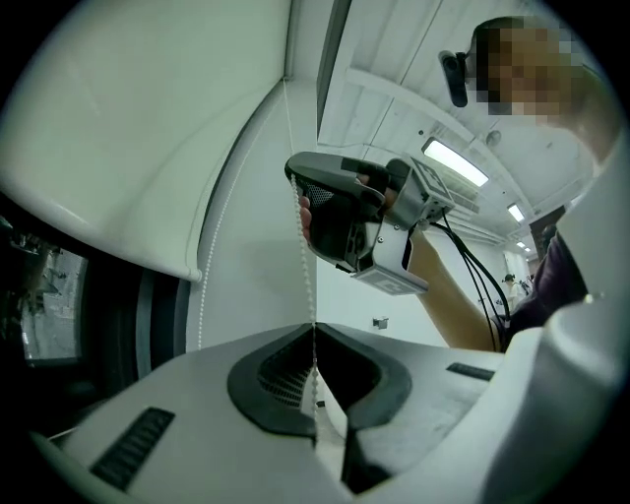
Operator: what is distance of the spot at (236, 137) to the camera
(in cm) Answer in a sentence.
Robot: From where the picture was taken, the spot at (236, 137) is about 36.3 cm away.
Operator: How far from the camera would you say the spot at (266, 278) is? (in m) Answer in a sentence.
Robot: The spot at (266, 278) appears at a camera distance of 0.262 m.
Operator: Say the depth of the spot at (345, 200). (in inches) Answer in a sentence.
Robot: Measured from the camera, the spot at (345, 200) is 6.2 in away.
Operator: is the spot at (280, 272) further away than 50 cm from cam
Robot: No
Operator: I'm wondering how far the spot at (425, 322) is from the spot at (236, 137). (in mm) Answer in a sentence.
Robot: Measured in 3D, the distance from the spot at (236, 137) to the spot at (425, 322) is 3116 mm.
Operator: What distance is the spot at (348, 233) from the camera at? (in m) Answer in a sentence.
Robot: The camera is separated from the spot at (348, 233) by 0.157 m.
